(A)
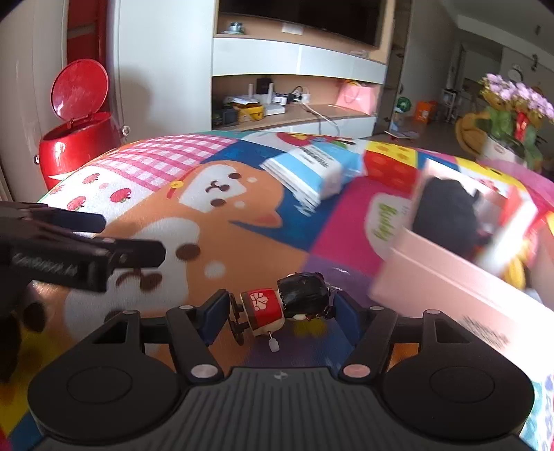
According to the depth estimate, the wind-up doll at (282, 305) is thirteen centimetres from the camera.
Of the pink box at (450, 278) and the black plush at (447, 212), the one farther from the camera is the black plush.
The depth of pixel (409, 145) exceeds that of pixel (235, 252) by one hundred ninety-eight centimetres.
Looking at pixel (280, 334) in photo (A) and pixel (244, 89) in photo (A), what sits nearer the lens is pixel (280, 334) in photo (A).
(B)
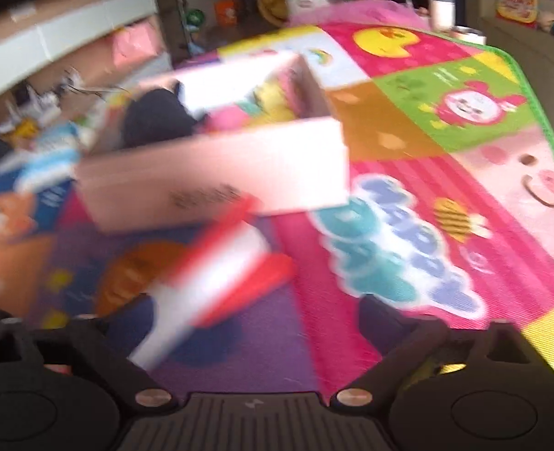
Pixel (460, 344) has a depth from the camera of eight centimetres.
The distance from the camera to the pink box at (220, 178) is twenty-three centimetres.
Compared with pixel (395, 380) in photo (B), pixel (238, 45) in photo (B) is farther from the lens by fifty-three centimetres.
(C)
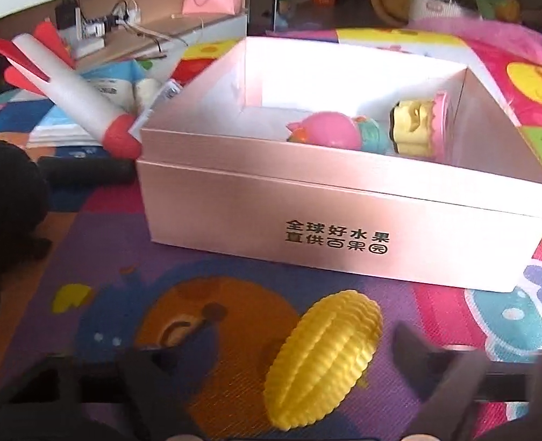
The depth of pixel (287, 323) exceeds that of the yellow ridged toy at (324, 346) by four centimetres.
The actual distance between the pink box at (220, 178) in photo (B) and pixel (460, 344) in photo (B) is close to nineteen centimetres.
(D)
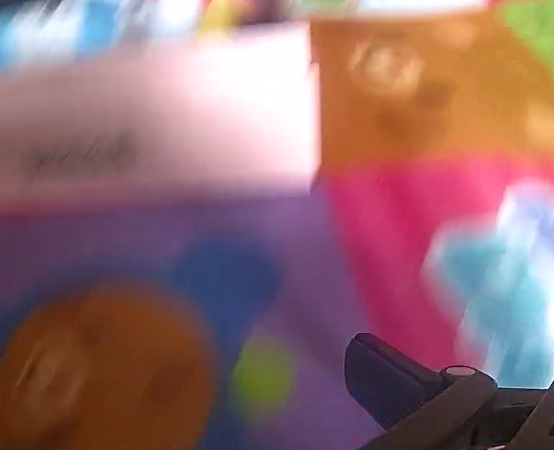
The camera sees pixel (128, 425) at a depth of fifteen centimetres.
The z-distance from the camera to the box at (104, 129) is twenty centimetres.
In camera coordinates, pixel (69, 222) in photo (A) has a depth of seventeen centimetres.
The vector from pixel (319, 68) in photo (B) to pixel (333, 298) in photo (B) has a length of forty centimetres.
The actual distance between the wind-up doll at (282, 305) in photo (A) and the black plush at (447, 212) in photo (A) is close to seventeen centimetres.
